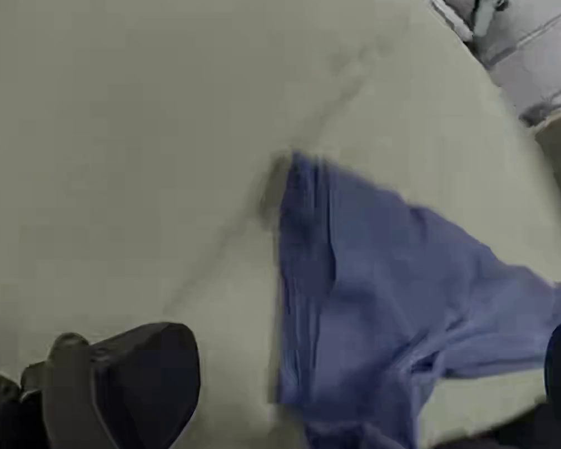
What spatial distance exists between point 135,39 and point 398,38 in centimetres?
40.7

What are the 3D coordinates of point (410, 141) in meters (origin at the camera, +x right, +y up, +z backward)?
(0.130, 0.084, -0.292)

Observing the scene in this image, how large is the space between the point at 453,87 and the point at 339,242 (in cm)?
47.4

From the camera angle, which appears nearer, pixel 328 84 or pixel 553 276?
pixel 328 84

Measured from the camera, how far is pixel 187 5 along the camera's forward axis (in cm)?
18.8

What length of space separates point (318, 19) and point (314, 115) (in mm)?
146

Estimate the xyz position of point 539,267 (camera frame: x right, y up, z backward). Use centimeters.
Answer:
(46.1, -10.1, -44.3)

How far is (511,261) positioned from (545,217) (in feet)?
1.475

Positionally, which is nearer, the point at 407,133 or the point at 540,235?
the point at 407,133

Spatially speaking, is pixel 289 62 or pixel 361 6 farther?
pixel 361 6

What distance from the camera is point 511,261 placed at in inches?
14.14

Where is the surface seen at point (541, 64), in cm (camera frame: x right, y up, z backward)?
(251.8, 155.7, -206.8)

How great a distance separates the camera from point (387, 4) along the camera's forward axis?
0.453 metres

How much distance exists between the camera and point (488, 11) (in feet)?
5.845

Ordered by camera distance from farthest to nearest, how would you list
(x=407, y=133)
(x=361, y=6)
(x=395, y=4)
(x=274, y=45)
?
(x=395, y=4) → (x=361, y=6) → (x=407, y=133) → (x=274, y=45)

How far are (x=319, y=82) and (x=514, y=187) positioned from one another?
0.506 m

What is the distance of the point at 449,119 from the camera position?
1.294 ft

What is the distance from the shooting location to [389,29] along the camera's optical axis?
0.394 m

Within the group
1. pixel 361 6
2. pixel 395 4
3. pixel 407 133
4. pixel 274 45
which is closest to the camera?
pixel 274 45

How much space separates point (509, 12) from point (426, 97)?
13.400 ft

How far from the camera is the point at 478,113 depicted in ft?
1.711

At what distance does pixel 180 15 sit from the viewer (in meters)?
0.182

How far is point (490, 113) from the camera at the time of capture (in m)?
0.606
